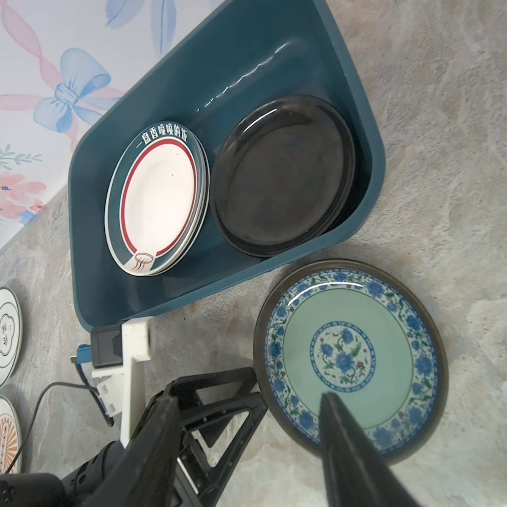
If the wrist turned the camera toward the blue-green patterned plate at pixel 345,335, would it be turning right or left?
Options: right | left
right
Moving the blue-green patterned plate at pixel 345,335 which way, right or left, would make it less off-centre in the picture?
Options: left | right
left
